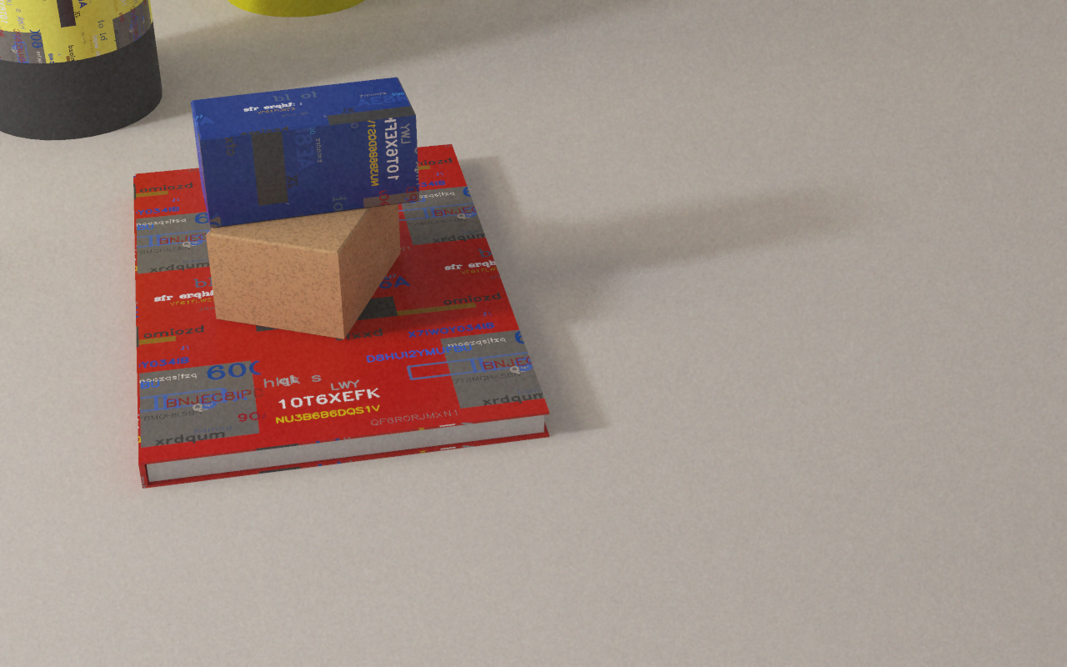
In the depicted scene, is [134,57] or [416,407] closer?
[416,407]

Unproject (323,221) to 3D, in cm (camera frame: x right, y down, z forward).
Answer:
(-7.9, -4.2, 62.1)

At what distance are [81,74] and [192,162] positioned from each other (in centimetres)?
6.7

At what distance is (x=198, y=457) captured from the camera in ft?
1.857

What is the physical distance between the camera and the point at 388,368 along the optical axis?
0.609m

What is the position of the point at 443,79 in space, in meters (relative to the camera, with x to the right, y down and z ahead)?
(-0.046, -0.130, 0.841)

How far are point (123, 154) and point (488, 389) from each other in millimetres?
269

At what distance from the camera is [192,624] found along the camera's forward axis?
513 millimetres

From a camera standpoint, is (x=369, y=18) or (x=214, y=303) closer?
(x=214, y=303)

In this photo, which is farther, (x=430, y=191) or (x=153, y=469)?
(x=430, y=191)

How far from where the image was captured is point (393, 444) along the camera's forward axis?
0.583 m

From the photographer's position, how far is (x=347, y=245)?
611 mm

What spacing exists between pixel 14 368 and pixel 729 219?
0.307 metres

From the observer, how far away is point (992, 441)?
592 millimetres

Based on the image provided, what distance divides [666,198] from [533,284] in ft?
0.309

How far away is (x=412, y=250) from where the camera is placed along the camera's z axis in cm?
67.9

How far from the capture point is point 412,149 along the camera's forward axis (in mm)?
620
